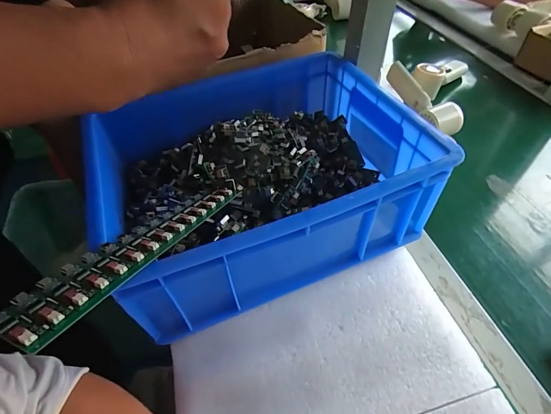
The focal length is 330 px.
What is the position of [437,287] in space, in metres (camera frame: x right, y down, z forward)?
(0.188, 0.094, 0.388)

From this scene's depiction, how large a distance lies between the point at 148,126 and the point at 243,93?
13.3 cm

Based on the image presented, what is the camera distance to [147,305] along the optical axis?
0.275 metres

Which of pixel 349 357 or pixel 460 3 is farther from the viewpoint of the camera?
pixel 460 3

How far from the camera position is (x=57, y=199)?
3.331 ft

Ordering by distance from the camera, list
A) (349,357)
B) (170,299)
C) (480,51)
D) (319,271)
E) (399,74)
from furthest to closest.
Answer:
(480,51), (399,74), (319,271), (349,357), (170,299)

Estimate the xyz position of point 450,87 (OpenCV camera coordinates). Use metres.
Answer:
(0.385, -0.264, 0.733)

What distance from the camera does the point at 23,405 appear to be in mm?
218

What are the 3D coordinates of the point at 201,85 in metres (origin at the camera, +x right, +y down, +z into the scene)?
(-0.095, -0.156, 0.424)

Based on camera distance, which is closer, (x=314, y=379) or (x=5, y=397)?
(x=5, y=397)

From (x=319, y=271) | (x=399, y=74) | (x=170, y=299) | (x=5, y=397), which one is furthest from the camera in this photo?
(x=399, y=74)

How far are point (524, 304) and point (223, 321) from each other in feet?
1.116

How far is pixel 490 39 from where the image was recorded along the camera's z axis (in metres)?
0.829

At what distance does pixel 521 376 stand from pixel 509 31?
0.796m

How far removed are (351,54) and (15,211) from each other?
1082mm

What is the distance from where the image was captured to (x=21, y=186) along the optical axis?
3.386ft

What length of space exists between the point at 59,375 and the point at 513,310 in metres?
0.447

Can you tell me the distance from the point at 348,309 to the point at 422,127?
0.202 metres

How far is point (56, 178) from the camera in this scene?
1059 millimetres

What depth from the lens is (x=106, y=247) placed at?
0.252 meters

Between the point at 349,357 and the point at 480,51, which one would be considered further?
the point at 480,51

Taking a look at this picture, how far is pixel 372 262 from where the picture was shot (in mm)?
378

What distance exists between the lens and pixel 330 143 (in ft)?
1.393
